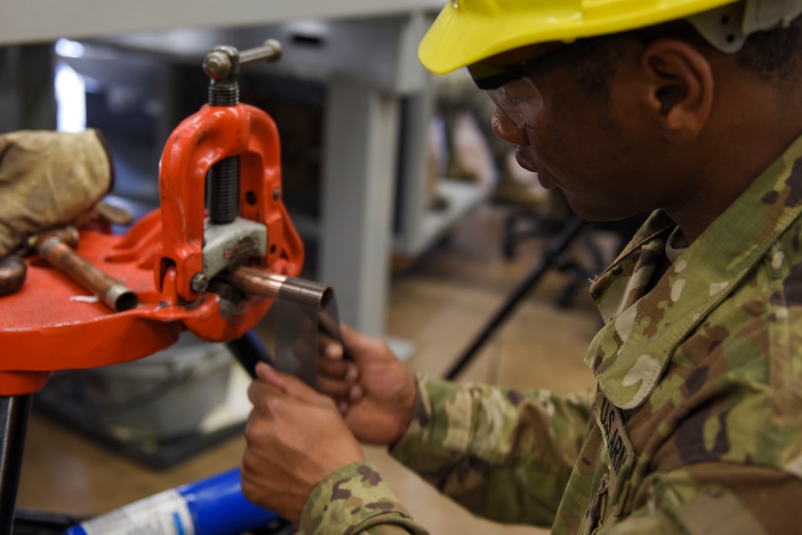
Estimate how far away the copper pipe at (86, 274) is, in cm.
78.9
